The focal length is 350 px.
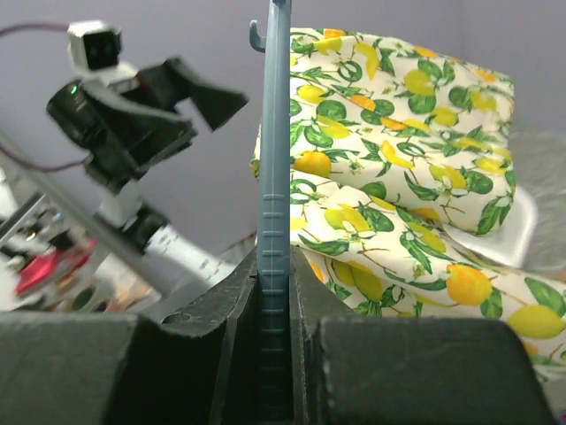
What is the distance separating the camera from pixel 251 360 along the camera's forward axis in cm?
9.7

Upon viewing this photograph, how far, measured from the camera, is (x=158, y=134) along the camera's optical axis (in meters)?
0.33

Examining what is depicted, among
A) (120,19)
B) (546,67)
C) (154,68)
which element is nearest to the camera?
(154,68)

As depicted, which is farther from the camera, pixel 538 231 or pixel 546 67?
pixel 546 67

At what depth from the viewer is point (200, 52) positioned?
70.7cm

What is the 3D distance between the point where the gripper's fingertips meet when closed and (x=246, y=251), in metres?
0.81

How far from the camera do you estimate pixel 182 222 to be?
89.0 centimetres

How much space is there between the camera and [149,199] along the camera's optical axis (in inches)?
32.69

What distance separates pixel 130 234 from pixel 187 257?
4.96 inches

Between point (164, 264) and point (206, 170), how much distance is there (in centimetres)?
29.4

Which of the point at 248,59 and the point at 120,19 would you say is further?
the point at 248,59

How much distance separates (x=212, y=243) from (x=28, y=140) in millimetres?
470

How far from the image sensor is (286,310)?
10.6 centimetres

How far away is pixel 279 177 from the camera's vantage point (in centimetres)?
12.1

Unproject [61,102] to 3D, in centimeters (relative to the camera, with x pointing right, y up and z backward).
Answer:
(-26.1, 12.4, -39.3)

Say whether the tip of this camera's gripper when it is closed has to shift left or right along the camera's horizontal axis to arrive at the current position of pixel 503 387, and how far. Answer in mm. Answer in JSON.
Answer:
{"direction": "right", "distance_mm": 24}

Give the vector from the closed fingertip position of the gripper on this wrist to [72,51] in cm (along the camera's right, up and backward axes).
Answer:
(-22.2, 18.4, -21.0)

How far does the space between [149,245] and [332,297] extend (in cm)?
66.6

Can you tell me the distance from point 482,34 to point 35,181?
3.486ft

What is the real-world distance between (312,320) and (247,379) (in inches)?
1.16

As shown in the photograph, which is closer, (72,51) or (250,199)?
(72,51)

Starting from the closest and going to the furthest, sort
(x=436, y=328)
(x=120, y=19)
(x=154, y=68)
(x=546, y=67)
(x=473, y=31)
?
(x=436, y=328) < (x=154, y=68) < (x=120, y=19) < (x=546, y=67) < (x=473, y=31)

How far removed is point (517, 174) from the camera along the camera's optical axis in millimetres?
750

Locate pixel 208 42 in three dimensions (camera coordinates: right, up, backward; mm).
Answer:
(-166, 342, -702)

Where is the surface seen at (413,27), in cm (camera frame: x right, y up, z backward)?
(29.5, 43.8, -82.2)

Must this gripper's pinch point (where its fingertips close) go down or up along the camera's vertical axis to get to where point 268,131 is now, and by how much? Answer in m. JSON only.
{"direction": "up", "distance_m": 0.048}

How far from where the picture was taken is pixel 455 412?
2.8cm
